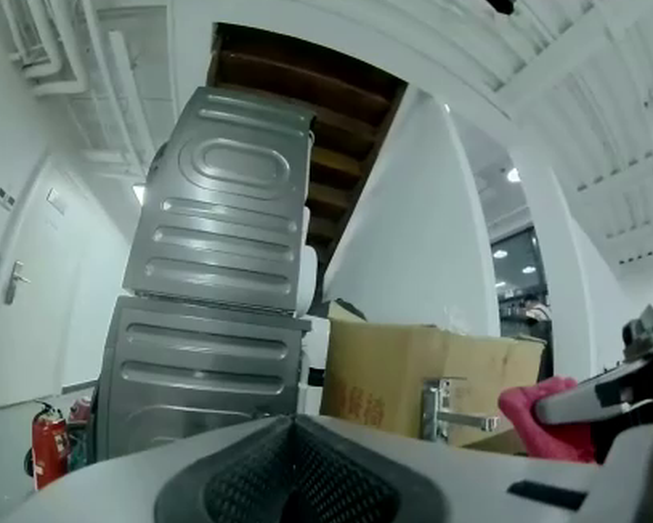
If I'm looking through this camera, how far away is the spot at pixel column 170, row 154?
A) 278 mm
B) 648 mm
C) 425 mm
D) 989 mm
B) 648 mm
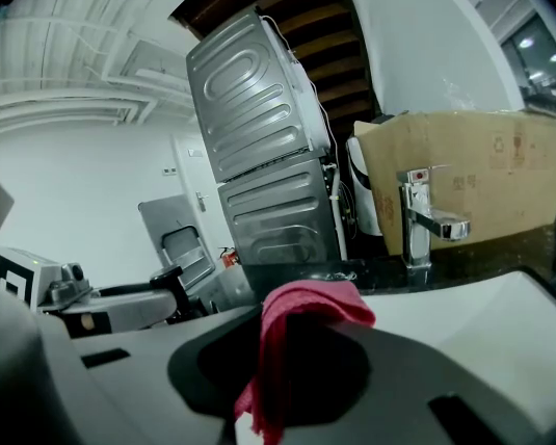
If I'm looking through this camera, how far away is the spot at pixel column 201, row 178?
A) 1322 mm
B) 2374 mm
B) 2374 mm
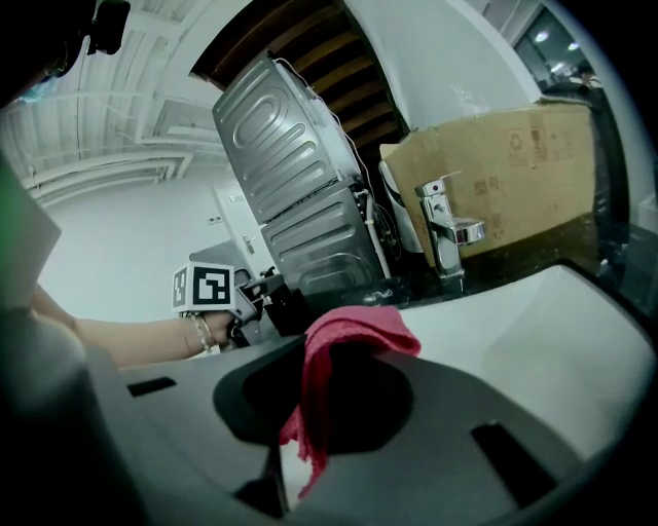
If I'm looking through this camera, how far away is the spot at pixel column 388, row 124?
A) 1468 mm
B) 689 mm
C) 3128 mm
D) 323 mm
A) 1468 mm
